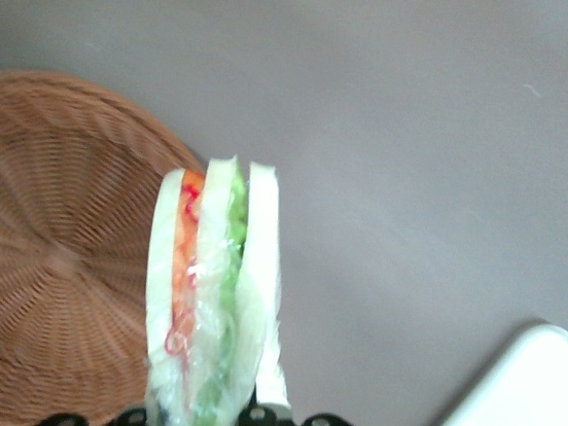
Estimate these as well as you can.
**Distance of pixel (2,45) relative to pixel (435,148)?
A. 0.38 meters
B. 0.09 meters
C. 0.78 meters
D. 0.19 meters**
A

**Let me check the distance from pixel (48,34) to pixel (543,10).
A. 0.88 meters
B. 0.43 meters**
B

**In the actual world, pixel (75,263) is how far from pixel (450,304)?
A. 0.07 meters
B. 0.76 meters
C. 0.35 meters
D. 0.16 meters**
C

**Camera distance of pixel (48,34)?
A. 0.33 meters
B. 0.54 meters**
A

